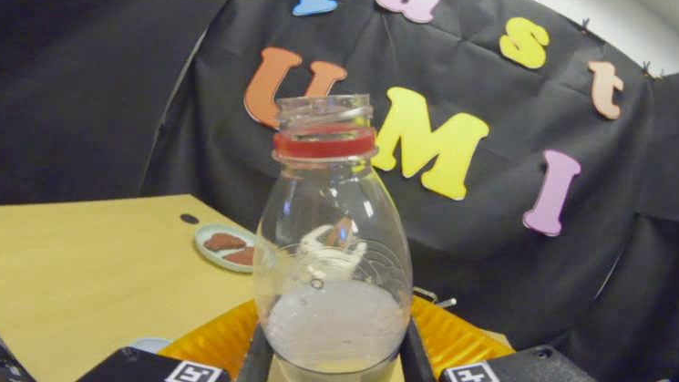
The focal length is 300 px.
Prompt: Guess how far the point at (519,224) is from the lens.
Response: 78.0 cm

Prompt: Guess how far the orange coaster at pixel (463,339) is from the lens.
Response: 9.4 cm

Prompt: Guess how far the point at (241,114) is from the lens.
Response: 95.0 cm

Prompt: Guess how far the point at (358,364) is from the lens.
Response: 9.6 cm

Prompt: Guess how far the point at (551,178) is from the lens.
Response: 77.1 cm

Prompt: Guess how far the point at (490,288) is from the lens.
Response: 79.1 cm

